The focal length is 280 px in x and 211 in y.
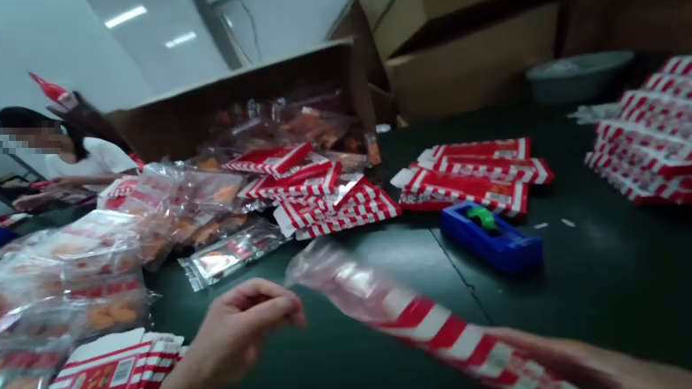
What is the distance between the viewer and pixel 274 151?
0.673m

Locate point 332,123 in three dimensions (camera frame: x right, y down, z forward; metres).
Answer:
(-0.047, -0.275, 0.855)

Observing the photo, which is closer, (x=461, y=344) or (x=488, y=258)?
(x=461, y=344)

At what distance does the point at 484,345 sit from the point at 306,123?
88.4 cm

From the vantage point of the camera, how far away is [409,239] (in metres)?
0.546

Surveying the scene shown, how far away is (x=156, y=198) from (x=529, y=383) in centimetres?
75.1

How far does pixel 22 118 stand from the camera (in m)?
0.930

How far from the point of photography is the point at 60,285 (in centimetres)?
43.2

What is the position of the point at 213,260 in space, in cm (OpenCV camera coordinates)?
(-29.8, 19.8, 56.9)

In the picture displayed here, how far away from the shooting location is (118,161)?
3.864ft

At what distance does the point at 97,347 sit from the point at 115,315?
83 mm

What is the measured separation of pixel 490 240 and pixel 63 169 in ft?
5.774

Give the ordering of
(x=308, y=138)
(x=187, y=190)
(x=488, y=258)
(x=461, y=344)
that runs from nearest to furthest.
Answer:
(x=461, y=344) → (x=488, y=258) → (x=187, y=190) → (x=308, y=138)

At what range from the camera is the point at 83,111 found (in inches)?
63.77

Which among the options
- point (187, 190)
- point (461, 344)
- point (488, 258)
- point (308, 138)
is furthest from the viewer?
point (308, 138)

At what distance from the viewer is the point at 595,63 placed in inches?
38.11

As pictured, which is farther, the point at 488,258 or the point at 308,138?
the point at 308,138

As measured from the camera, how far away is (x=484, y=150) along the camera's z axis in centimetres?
79.5

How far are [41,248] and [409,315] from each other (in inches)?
30.17

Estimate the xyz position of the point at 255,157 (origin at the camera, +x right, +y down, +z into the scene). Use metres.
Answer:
(-0.225, -0.123, 0.668)

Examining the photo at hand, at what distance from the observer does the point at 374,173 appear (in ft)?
2.591

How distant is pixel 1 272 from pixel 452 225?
2.974 feet
